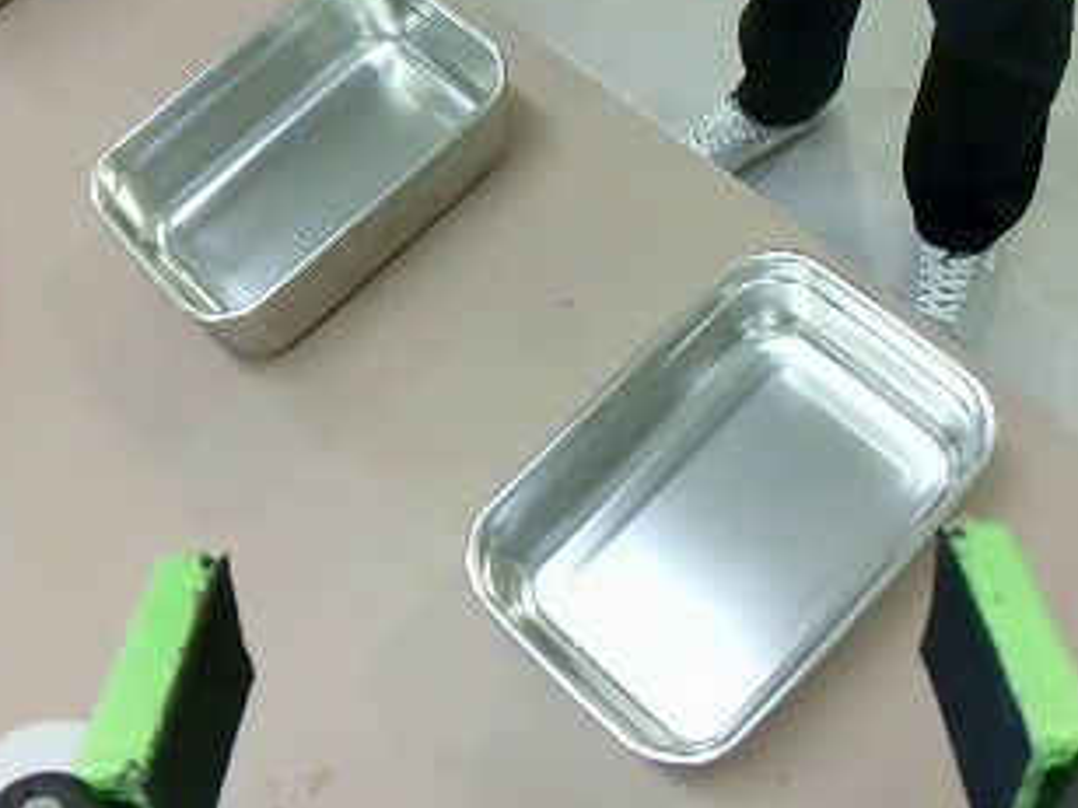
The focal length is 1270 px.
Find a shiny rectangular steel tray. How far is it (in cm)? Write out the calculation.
Location: (747, 487)
Endpoints: (557, 679), (906, 330)
Size in the image = sqrt((906 - 557)**2 + (679 - 330)**2) = 494 px
Physical size ~ 18.8 cm
Depth = focal length * physical size / size in the image = 1270 * 18.8 / 494 = 48.3 cm
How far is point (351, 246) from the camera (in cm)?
55.0
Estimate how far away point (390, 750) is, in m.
0.47
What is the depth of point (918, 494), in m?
0.48
